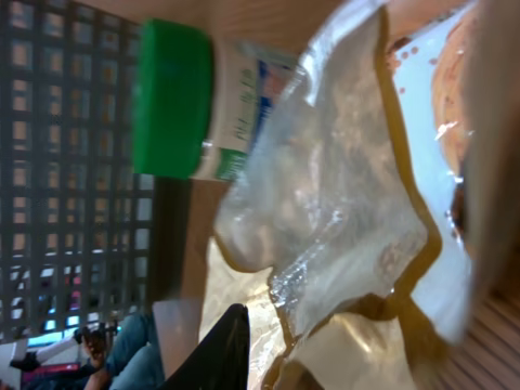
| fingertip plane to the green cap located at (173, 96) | 8.5 cm |
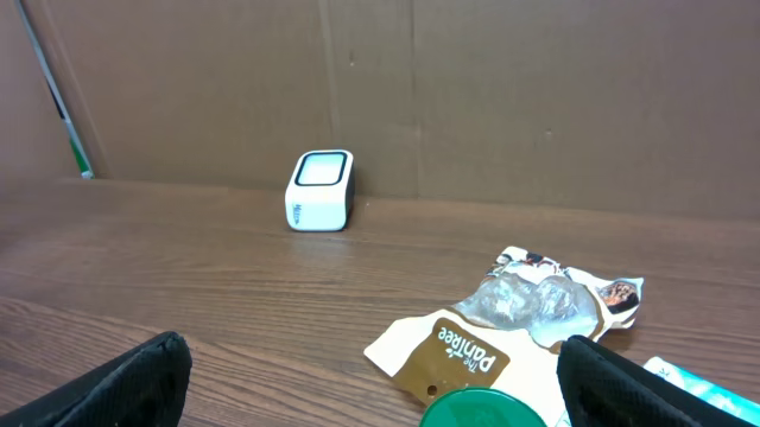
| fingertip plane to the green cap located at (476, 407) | 6.2 cm |
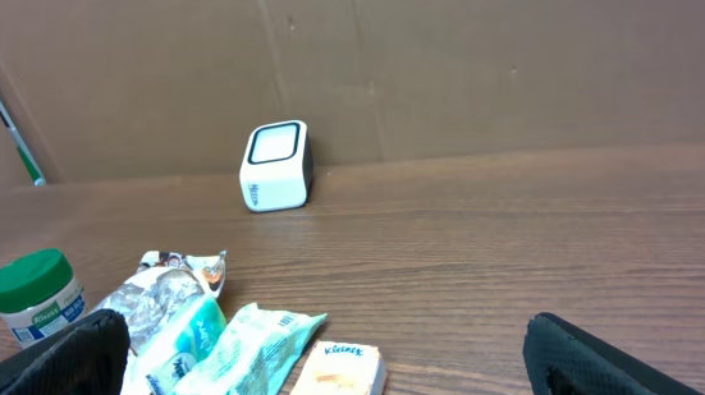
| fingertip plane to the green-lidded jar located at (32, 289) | 21.7 cm |
